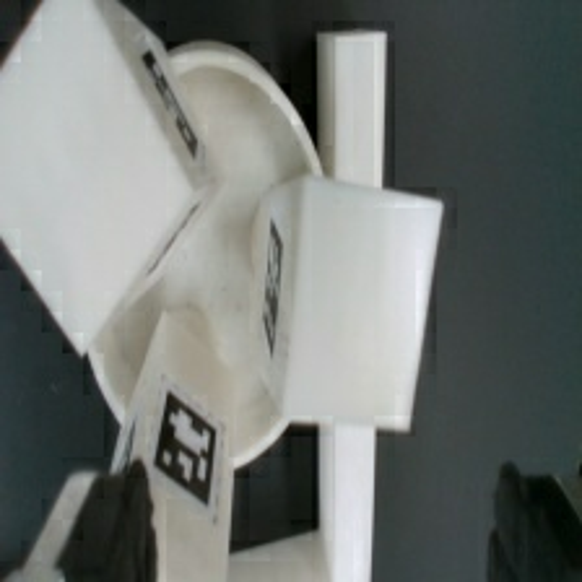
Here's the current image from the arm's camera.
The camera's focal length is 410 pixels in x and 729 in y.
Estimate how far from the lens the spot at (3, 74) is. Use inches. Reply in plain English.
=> From the lens, the spot at (3, 74) is about 3.3 in away.
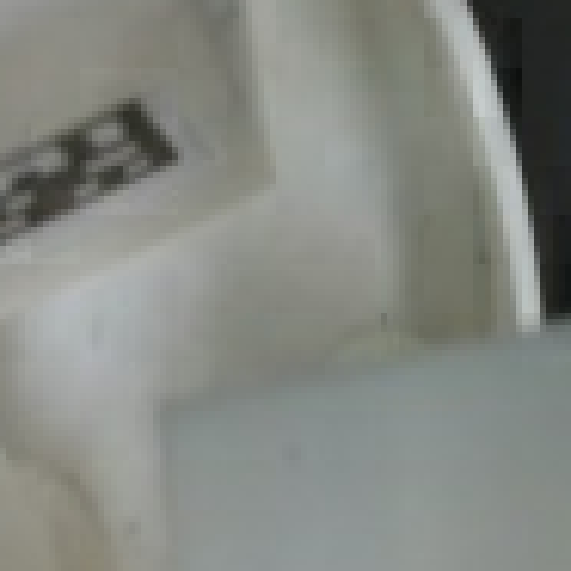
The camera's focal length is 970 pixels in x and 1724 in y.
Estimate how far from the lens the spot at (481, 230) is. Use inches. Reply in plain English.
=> From the lens, the spot at (481, 230) is about 5.6 in away.
